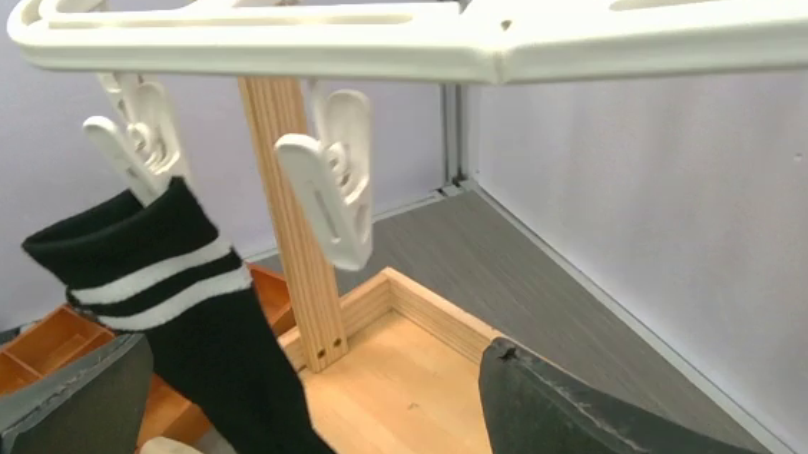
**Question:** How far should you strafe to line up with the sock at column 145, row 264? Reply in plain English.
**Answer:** Seen from the wrist camera, the sock at column 145, row 264 is offset from the fingertips by 6.3 centimeters left.

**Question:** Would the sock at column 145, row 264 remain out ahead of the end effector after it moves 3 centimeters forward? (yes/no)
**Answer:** yes

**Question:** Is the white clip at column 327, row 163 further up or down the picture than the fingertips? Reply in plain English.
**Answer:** The white clip at column 327, row 163 is further up in the picture.

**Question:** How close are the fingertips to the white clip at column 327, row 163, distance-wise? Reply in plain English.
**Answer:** The Euclidean distance from the gripper fingertips to the white clip at column 327, row 163 is 5.3 centimeters.

